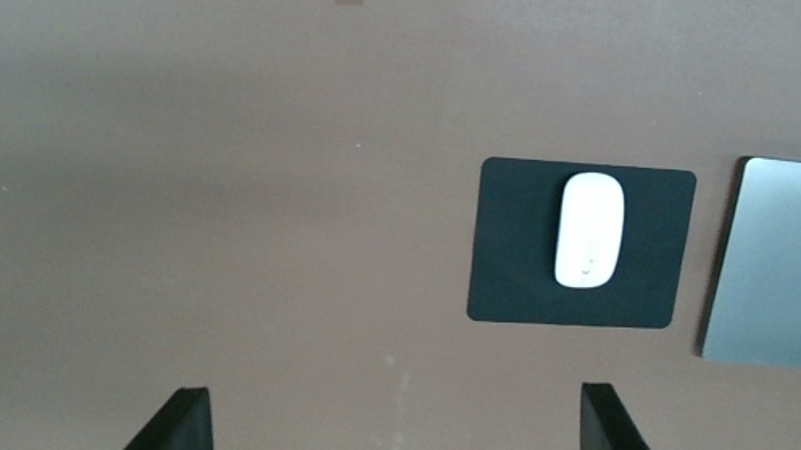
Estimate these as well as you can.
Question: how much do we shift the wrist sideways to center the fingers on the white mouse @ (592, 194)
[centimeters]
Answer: 15.2cm right

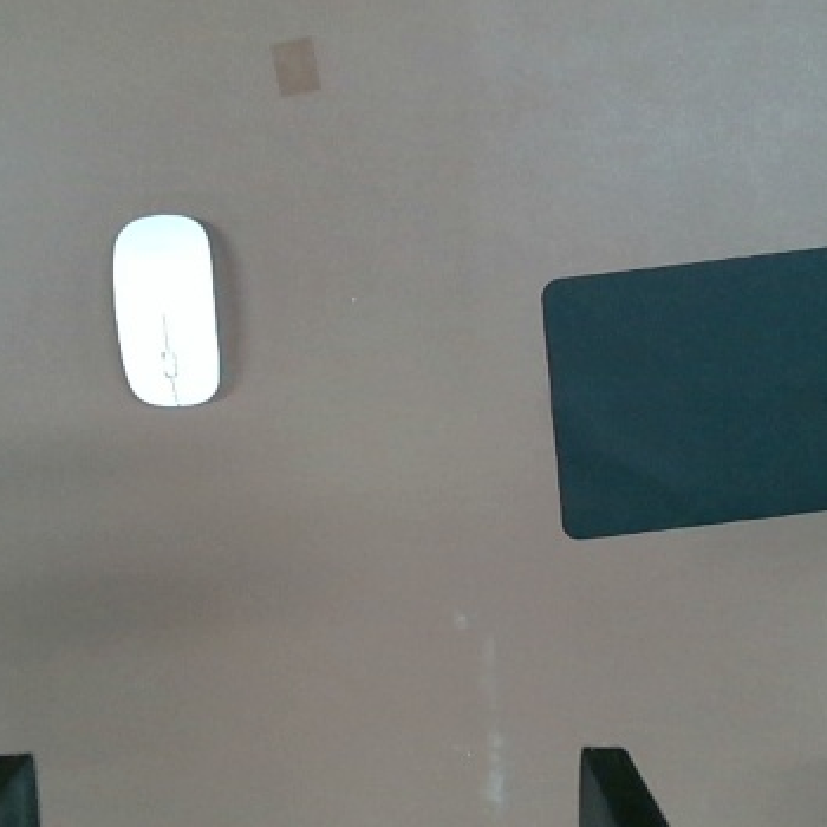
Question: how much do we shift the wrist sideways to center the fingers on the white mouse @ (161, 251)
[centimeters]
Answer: 11.3cm left

